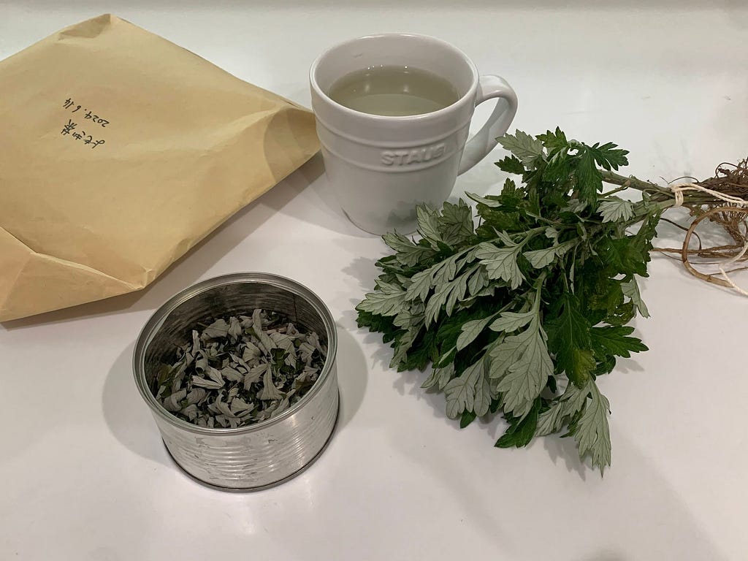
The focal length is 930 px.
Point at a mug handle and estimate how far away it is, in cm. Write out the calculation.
Position in the image: (493, 121)
Endpoints: (462, 173), (505, 80)
Size in the image = √((505 − 462)² + (173 − 80)²) = 102 px
True size ≈ 5.8 cm
Distance from the camera = focal length × true size / size in the image = 930 × 5.8 / 102 = 52.9 cm
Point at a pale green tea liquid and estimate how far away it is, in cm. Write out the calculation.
Position in the image: (394, 91)
Endpoints: (330, 90), (459, 96)
Size in the image = √((459 − 330)² + (96 − 90)²) = 129 px
True size ≈ 7.3 cm
Distance from the camera = focal length × true size / size in the image = 930 × 7.3 / 129 = 52.6 cm
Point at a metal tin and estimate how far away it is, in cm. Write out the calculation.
Position in the image: (258, 439)
Endpoints: (218, 277), (265, 487)
Size in the image = √((265 − 218)² + (487 − 277)²) = 215 px
True size ≈ 9.9 cm
Distance from the camera = focal length × true size / size in the image = 930 × 9.9 / 215 = 42.8 cm
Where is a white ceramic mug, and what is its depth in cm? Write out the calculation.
Position in the image: (402, 143)
Endpoints: (340, 203), (467, 58)
Size in the image = √((467 − 340)² + (203 − 58)²) = 193 px
True size ≈ 10.5 cm
Distance from the camera = focal length × true size / size in the image = 930 × 10.5 / 193 = 50.6 cm
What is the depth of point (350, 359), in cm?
48.0
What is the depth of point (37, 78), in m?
0.513
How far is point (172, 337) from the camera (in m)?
0.452
